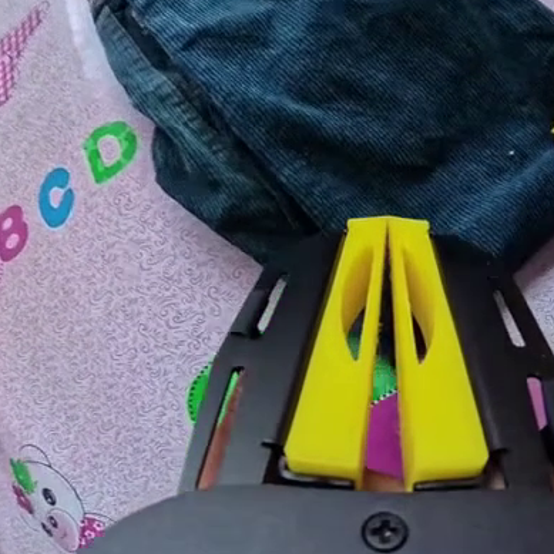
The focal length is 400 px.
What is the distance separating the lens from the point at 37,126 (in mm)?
355

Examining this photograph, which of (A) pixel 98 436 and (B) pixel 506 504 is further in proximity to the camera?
(A) pixel 98 436

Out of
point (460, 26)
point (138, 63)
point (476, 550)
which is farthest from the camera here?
point (138, 63)

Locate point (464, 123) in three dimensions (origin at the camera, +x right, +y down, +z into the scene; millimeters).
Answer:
(119, -100, 227)

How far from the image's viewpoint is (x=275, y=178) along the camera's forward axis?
0.808 ft

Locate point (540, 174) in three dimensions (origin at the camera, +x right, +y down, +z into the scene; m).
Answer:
(0.168, -0.064, 0.214)

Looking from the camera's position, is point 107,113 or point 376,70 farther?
point 107,113

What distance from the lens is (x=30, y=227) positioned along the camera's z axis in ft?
1.171

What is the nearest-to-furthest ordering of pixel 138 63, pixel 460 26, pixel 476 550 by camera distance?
pixel 476 550, pixel 460 26, pixel 138 63

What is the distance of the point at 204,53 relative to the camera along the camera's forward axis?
24.9cm

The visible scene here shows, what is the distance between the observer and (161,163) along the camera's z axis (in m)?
0.275

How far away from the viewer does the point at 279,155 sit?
0.793ft

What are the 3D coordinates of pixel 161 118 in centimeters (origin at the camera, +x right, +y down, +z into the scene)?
(-8.2, -10.4, 25.8)

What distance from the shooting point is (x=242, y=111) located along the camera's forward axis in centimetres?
24.2

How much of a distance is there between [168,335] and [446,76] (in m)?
0.271

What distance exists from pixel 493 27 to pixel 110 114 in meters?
0.314

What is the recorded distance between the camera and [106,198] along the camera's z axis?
320mm

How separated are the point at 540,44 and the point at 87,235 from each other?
385 mm

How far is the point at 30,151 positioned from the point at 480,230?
409 mm

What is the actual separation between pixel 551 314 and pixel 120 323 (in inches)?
12.96

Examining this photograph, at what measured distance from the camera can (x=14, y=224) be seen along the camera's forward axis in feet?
1.190

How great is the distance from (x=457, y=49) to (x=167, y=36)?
206 millimetres

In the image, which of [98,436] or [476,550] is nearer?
[476,550]
